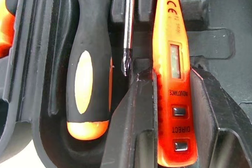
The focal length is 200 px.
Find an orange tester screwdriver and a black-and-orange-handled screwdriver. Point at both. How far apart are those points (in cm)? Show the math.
Orange tester screwdriver: pixel (174, 78), depth ≈ 9.1 cm
Black-and-orange-handled screwdriver: pixel (89, 89), depth ≈ 10.3 cm
Difference in the image plane ≈ 4.3 cm
Depth difference = 10.3 − 9.1 = 1.2 cm
Straight-line distance = √(difference in the image plane² + depth difference²) = √(4.3² + 1.2²) = 4.5 cm
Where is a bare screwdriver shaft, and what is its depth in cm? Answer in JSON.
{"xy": [127, 18], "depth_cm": 11.4}
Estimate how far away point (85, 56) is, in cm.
10.6
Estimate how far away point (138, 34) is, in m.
0.12
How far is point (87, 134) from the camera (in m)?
0.10
